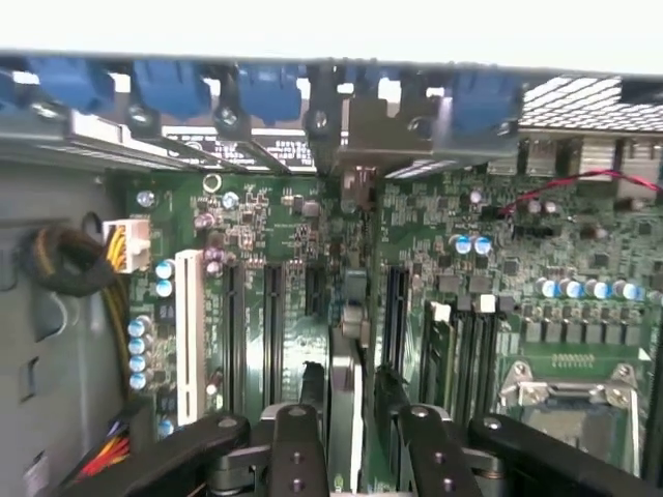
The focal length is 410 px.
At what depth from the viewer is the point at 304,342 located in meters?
0.209

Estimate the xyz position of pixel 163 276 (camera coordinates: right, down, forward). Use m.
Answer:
(-0.081, 0.011, 0.197)

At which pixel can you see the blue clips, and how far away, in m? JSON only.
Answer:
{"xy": [170, 83], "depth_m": 0.077}

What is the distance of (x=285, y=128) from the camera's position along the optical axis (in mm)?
90

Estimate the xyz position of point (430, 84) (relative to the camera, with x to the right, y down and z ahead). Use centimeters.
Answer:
(2.1, -3.6, 8.6)

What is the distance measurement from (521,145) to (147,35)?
174 millimetres

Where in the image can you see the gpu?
(346, 383)

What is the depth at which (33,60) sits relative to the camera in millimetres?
77

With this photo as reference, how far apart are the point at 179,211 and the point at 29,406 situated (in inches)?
3.93

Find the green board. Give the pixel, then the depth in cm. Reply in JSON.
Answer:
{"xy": [259, 217], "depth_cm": 20.2}

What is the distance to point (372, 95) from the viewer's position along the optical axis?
0.293ft

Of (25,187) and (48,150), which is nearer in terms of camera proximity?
(48,150)

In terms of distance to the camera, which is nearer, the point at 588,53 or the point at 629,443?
the point at 588,53

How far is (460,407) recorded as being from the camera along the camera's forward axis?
0.213 meters

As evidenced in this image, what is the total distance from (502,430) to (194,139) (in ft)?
0.339

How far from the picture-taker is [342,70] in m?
0.086

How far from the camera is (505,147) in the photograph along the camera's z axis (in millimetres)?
92

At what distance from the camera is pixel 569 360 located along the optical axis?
8.33 inches

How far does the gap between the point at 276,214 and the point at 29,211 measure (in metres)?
0.099

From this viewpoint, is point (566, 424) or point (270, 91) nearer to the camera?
point (270, 91)
